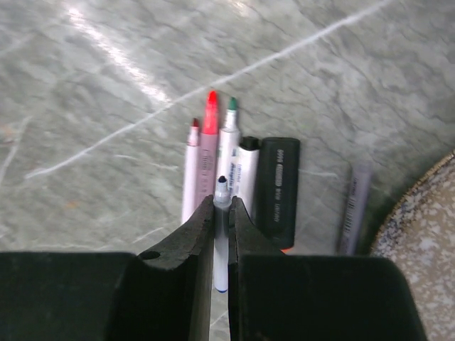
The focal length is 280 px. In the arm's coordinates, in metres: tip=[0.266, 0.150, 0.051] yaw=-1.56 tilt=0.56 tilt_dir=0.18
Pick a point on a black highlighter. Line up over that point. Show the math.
Black highlighter: at (277, 177)
Spot straight below the gripper: (222, 203)
Offset right in the image ≈ 0.030 m
Offset up in the image ≈ 0.005 m
Image right, in the arm's axes = (cos(yaw), sin(yaw)) = (cos(-1.56), sin(-1.56)) = (0.011, -1.000)
Image up, in the arm's axes = (-sin(yaw), cos(yaw)) = (1.000, 0.011)
Move = offset right * image right + offset up * image up = 0.030 * (0.011, -1.000) + 0.005 * (1.000, 0.011) = (0.005, -0.030) m
Goal = tip + move = (0.266, 0.150) + (0.005, -0.030) = (0.271, 0.120) m
Distance to move = sqrt(0.005^2 + (-0.030)^2) = 0.030 m
Lined up before moving (within 0.02 m)? 0.030 >= 0.02, so no
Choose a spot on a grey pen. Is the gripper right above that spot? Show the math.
Grey pen: at (362, 170)
Spot straight below the gripper: (222, 203)
Offset right in the image ≈ 0.082 m
Offset up in the image ≈ 0.010 m
Image right, in the arm's axes = (cos(yaw), sin(yaw)) = (cos(-1.56), sin(-1.56)) = (0.011, -1.000)
Image up, in the arm's axes = (-sin(yaw), cos(yaw)) = (1.000, 0.011)
Move = offset right * image right + offset up * image up = 0.082 * (0.011, -1.000) + 0.010 * (1.000, 0.011) = (0.011, -0.082) m
Goal = tip + move = (0.266, 0.150) + (0.011, -0.082) = (0.277, 0.068) m
Distance to move = sqrt(0.011^2 + (-0.082)^2) = 0.083 m
Lined up (within 0.02 m)? 0.083 >= 0.02, so no
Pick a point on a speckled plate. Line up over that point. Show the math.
Speckled plate: at (416, 236)
Spot straight below the gripper: (222, 203)
Offset right in the image ≈ 0.121 m
Offset up in the image ≈ -0.033 m
Image right, in the arm's axes = (cos(yaw), sin(yaw)) = (cos(-1.56), sin(-1.56)) = (0.011, -1.000)
Image up, in the arm's axes = (-sin(yaw), cos(yaw)) = (1.000, 0.011)
Move = offset right * image right + offset up * image up = 0.121 * (0.011, -1.000) + (-0.033) * (1.000, 0.011) = (-0.032, -0.121) m
Goal = tip + move = (0.266, 0.150) + (-0.032, -0.121) = (0.234, 0.029) m
Distance to move = sqrt((-0.032)^2 + (-0.121)^2) = 0.125 m
Lined up before moving (within 0.02 m)? 0.125 >= 0.02, so no
